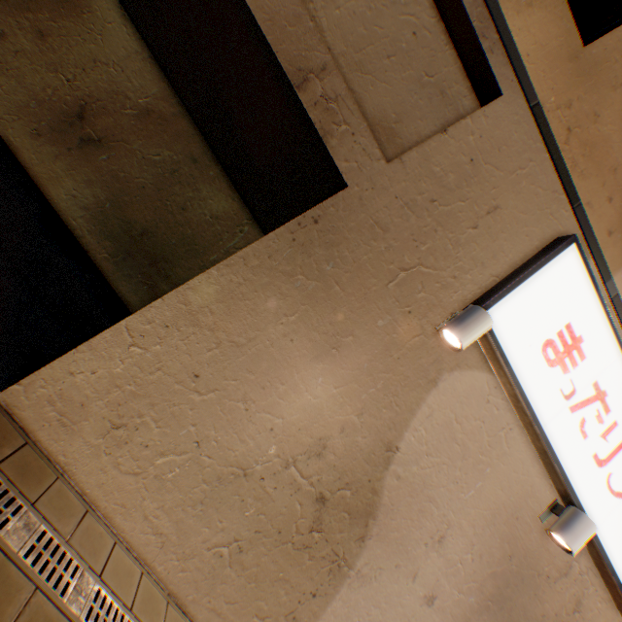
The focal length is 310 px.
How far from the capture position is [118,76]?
629 cm

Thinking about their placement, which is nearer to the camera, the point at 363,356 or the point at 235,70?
the point at 363,356

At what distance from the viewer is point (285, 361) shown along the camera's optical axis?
2844 millimetres

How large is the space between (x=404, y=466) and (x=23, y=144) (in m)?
8.47

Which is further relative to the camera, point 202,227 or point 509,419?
point 202,227

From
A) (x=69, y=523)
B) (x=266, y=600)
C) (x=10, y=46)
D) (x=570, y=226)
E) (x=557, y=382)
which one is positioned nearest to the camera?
(x=69, y=523)

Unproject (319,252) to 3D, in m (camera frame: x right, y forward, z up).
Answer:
(0.08, 2.89, 0.55)

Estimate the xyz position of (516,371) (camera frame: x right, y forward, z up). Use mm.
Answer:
(2148, 3250, -635)

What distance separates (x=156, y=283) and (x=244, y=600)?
565 cm

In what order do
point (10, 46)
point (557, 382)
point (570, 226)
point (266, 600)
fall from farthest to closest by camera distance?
point (10, 46) > point (570, 226) > point (557, 382) > point (266, 600)

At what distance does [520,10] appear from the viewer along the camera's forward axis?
3385 mm

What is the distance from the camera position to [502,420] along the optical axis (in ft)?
11.6

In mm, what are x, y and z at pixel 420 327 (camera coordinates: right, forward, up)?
(1125, 3199, -165)

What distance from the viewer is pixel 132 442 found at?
8.32 feet

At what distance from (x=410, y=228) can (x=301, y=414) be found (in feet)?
6.92

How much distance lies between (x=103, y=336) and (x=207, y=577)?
228 centimetres

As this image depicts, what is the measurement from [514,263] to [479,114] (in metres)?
1.64

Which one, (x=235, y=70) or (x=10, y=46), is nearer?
(x=235, y=70)

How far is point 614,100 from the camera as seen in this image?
380 cm

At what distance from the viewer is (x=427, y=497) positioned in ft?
10.8

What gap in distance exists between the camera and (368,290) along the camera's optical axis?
119 inches

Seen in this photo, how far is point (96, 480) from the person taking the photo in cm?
248

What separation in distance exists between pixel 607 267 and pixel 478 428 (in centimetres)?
263
